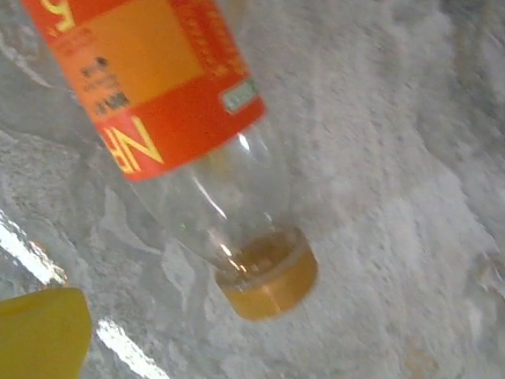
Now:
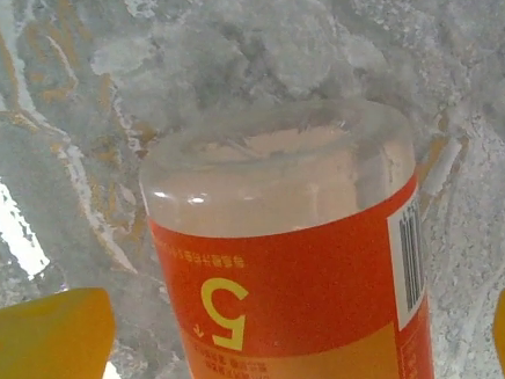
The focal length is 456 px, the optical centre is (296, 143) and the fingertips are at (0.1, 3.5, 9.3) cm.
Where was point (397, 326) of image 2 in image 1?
out of view
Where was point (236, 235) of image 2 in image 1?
out of view
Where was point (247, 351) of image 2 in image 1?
[76, 23]
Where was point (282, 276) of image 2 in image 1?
out of view
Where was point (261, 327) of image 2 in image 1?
[76, 0]
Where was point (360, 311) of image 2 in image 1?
out of view
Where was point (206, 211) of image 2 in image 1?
out of view
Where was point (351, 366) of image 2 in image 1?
[140, 16]
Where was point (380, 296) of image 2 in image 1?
out of view
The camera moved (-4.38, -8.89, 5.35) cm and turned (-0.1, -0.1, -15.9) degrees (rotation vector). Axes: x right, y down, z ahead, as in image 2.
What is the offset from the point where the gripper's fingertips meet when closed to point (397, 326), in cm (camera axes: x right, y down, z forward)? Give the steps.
Same point in image 1: out of view, so can't triangulate
Depth by eye ≈ 8.5 cm
Right of the camera = (x - centre x) × depth / focal length = (397 - 296) × 8.5 / 456 = 1.9 cm
Down from the camera = (y - centre y) × depth / focal length = (326 - 143) × 8.5 / 456 = 3.4 cm
Offset = (right, down, depth) - fingertips = (1.9, 3.4, 8.5) - (0.1, 3.5, 9.3) = (1.8, -0.1, -0.8) cm
Between the fingers? yes
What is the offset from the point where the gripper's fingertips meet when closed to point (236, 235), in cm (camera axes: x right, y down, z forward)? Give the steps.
Same point in image 1: out of view, so can't triangulate
Depth by eye ≈ 7.4 cm
Right of the camera = (x - centre x) × depth / focal length = (236 - 296) × 7.4 / 456 = -1.0 cm
Down from the camera = (y - centre y) × depth / focal length = (235 - 143) × 7.4 / 456 = 1.5 cm
Offset = (right, down, depth) - fingertips = (-1.0, 1.5, 7.4) - (0.1, 3.5, 9.3) = (-1.1, -2.0, -1.9) cm
Between the fingers? no
